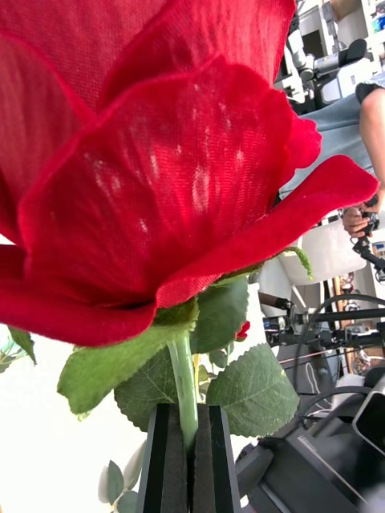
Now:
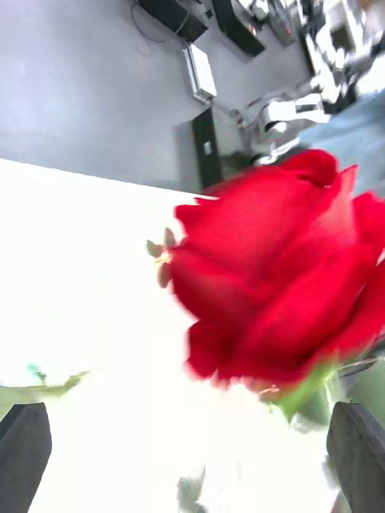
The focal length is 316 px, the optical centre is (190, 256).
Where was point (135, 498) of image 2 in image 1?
[54, 490]
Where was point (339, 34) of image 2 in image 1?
[313, 39]
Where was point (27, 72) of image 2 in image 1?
out of view
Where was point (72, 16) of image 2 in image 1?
out of view
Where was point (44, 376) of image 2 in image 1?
out of view
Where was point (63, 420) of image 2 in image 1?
out of view
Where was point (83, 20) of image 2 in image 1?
out of view
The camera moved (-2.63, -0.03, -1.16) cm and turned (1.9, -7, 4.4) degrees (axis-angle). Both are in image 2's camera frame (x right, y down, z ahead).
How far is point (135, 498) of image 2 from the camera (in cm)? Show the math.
In image 1: (54, 490)
Lens distortion: too large to triangulate
Estimated depth ~ 41.3 cm
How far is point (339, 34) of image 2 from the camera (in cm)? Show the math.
In image 1: (313, 39)
Lens distortion: too large to triangulate
Estimated depth ~ 458.8 cm
